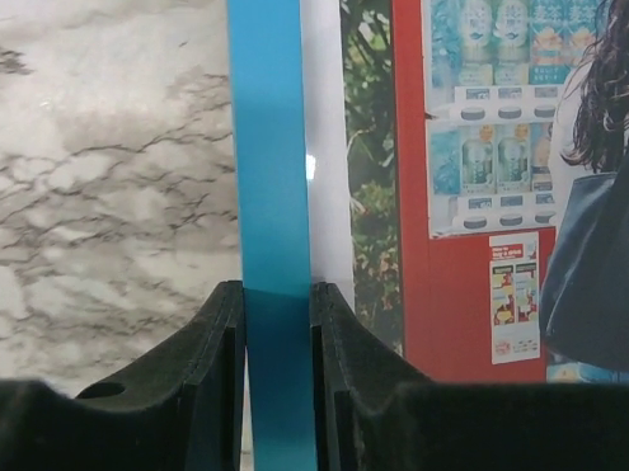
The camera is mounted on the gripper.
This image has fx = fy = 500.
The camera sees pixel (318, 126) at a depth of 14.5 centimeters.
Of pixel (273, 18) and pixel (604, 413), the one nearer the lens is pixel (604, 413).
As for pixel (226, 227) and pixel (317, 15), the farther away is pixel (226, 227).
